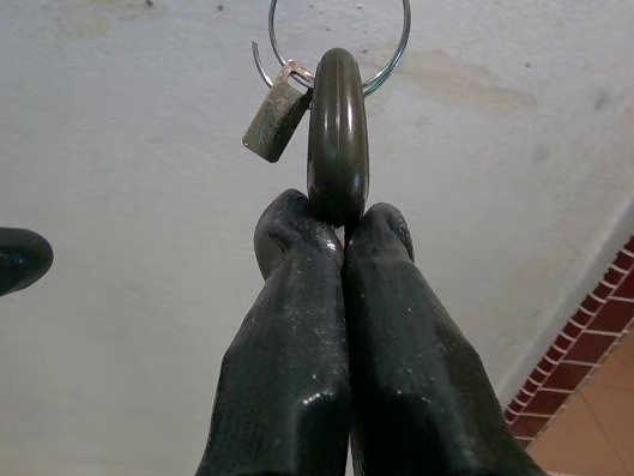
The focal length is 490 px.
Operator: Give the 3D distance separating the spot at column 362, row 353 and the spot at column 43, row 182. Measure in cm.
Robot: 45.8 cm.
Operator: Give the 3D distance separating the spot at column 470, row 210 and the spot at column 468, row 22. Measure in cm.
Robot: 16.8 cm.
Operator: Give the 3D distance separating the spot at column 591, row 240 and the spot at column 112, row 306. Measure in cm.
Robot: 49.3 cm.
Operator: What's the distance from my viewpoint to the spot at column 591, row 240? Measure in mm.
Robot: 474 mm.
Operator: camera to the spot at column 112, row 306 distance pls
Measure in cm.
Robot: 51.8 cm.
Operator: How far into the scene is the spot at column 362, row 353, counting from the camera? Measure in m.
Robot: 0.064 m.
